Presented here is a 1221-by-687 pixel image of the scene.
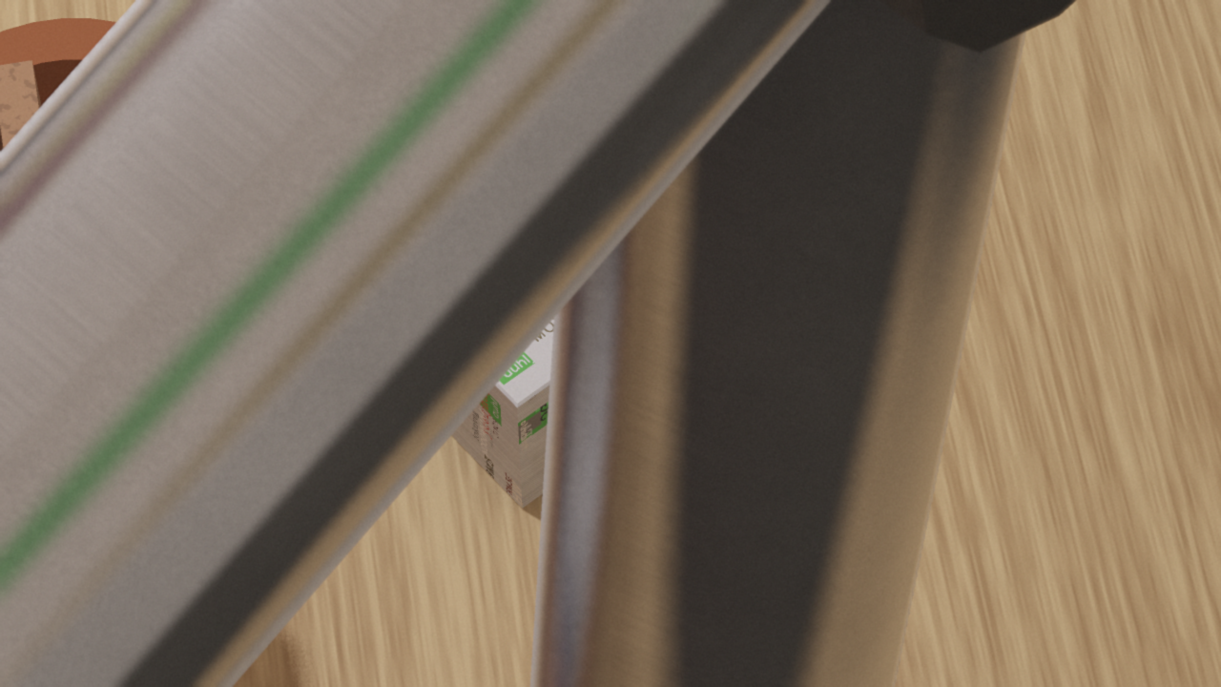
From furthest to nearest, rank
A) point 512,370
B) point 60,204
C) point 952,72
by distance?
point 512,370, point 952,72, point 60,204

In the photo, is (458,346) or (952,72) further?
(952,72)

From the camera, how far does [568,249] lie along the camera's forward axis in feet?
1.847

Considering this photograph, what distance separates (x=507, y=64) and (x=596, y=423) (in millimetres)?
184

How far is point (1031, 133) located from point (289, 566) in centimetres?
85.3

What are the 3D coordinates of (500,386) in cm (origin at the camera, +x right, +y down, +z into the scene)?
(-3.4, 1.3, 125.4)

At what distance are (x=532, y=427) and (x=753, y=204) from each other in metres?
0.623

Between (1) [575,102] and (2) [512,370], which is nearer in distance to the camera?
(1) [575,102]

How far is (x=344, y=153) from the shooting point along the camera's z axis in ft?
1.779

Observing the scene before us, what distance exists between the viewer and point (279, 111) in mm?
543

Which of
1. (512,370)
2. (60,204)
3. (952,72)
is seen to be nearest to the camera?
(60,204)

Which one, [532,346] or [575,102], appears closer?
[575,102]

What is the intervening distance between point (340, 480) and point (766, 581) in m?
0.192

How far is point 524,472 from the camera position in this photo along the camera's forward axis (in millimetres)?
1285

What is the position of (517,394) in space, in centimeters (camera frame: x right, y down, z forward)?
(-2.9, 1.6, 125.2)

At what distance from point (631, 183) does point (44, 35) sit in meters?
0.810

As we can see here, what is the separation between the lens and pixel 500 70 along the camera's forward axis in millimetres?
545

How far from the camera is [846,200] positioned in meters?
0.646

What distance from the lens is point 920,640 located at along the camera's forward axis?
4.181 feet

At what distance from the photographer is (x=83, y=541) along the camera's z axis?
53.7 cm

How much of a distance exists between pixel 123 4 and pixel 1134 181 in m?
0.357

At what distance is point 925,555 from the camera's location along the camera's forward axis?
1.291 metres

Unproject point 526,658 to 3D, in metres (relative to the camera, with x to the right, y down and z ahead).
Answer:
(-0.027, 0.099, 1.272)
